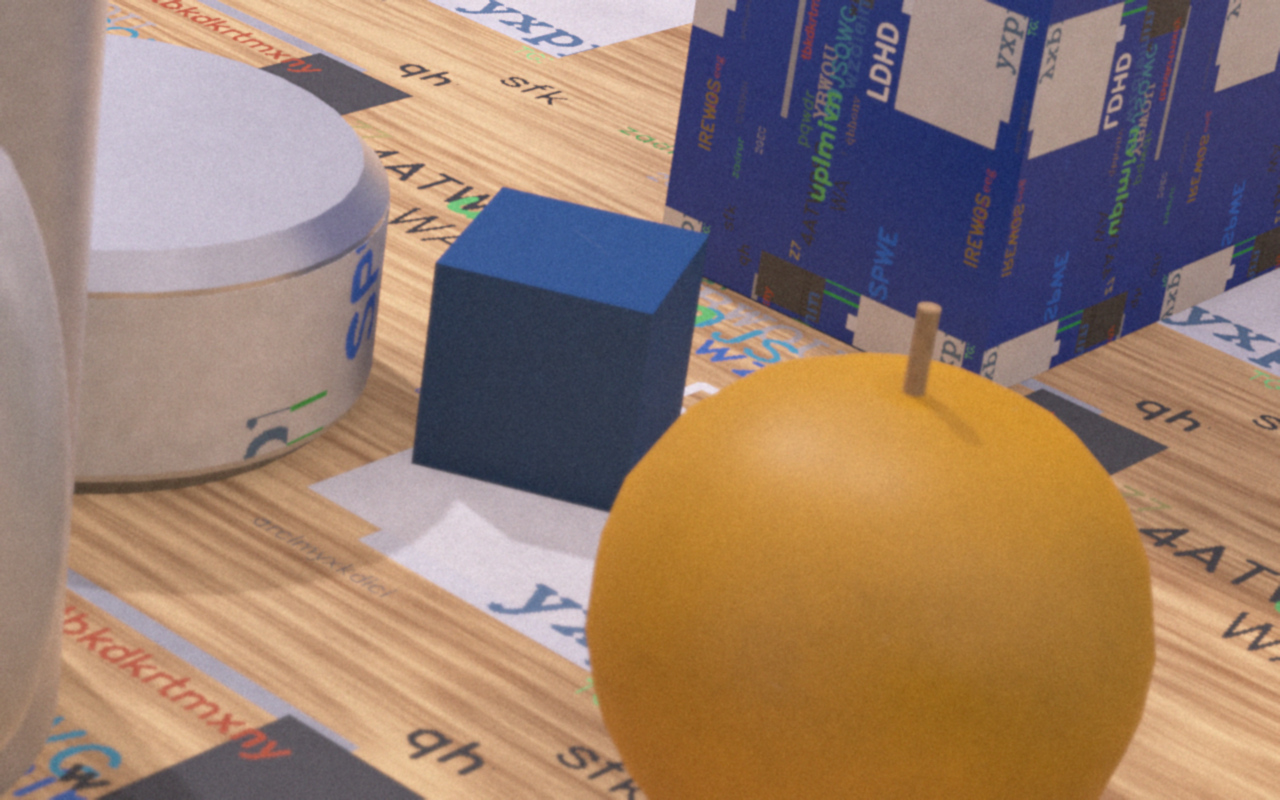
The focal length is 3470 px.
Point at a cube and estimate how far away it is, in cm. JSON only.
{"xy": [556, 347], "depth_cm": 45.9}
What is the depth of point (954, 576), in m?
0.358
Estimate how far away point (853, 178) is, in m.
0.516
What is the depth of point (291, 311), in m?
0.450
